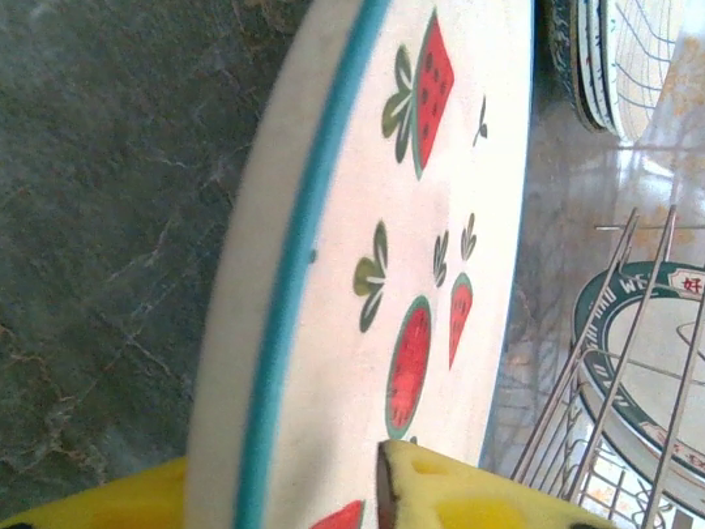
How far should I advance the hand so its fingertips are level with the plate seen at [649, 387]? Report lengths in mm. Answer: Around 185 mm.
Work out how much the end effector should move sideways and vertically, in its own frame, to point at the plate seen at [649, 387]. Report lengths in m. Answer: Right 0.208 m / down 0.122 m.
